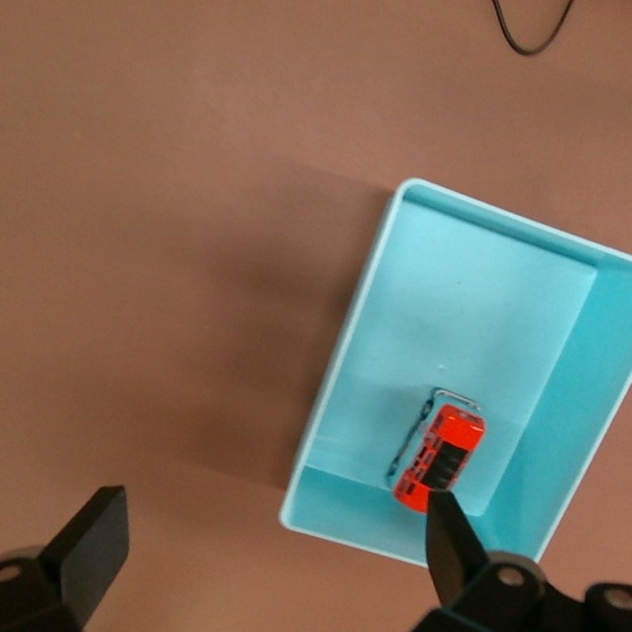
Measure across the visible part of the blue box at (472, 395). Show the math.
Actual span ≈ 23.5 cm
Edges: (335, 346), (599, 442)
Span in the image = √((599 - 335)² + (442 - 346)²) = 281 px
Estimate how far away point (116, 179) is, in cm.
47.8
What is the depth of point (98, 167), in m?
0.47
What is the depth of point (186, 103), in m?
0.46
